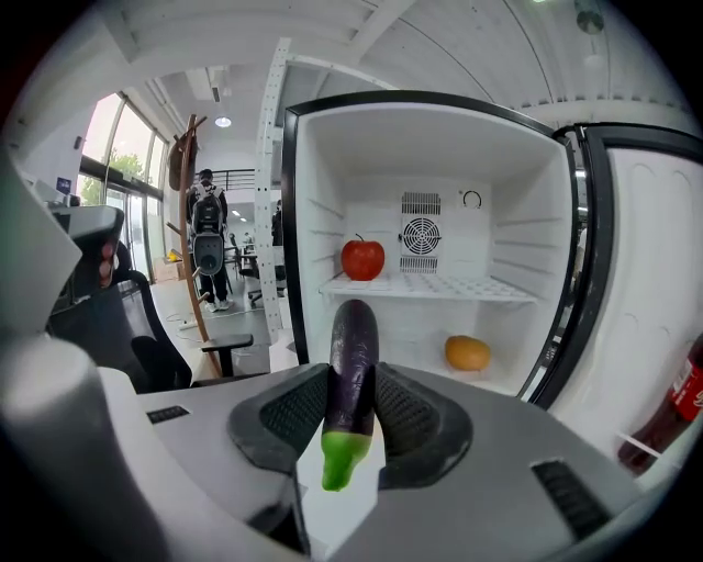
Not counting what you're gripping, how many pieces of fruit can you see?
Two pieces
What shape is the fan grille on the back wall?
The fan grille is round.
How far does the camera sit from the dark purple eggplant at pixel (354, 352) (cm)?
10.9 centimeters
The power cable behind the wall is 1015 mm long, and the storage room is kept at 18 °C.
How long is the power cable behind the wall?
1015 mm
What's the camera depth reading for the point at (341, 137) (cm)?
19.4 centimeters
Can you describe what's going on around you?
I'm holding a dark purple eggplant with a green end in front of an open white fridge with a black frame. A red apple sits on the shelf, a yellow-orange fruit lies below it, and a bottle with a red label is in the door. To the left, there's an office chair, a wooden coat stand and a person wearing a backpack in a bright room with large windows.
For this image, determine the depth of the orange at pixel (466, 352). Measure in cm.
26.1 centimeters
